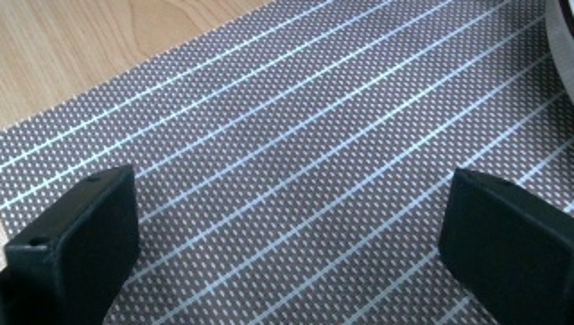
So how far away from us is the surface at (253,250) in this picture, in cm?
10.0 cm, roughly.
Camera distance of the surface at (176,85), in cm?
About 12.5 cm.
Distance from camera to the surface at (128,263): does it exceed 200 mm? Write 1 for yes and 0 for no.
0
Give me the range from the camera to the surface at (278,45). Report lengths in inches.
Somewhere near 5.4 in.
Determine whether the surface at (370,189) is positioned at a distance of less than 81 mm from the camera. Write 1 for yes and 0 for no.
0
